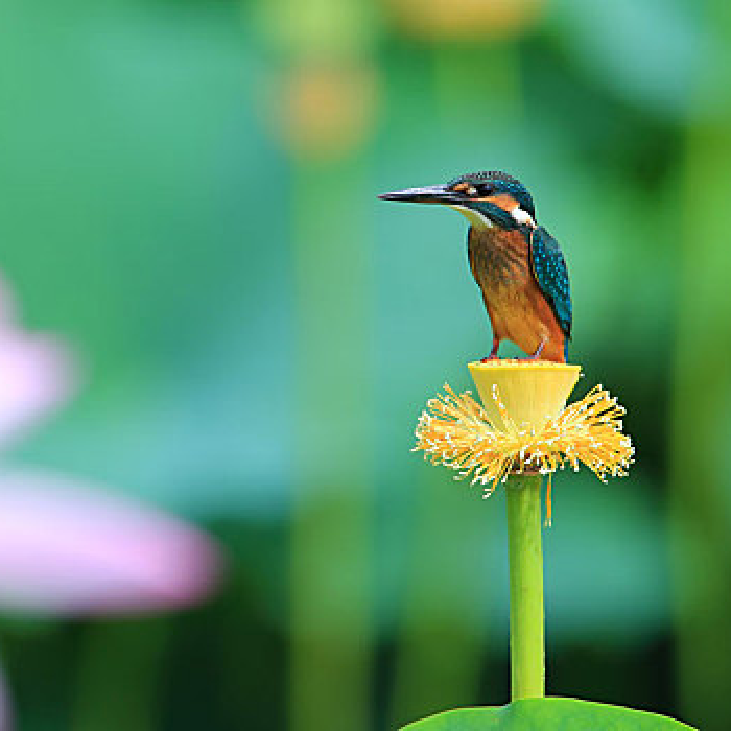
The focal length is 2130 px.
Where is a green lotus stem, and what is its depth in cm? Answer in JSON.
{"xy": [525, 587], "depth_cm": 91.6}
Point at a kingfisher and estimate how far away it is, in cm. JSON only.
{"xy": [510, 262], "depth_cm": 104.6}
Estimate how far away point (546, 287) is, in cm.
105.2
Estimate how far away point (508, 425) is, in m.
0.948
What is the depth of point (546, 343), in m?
1.030
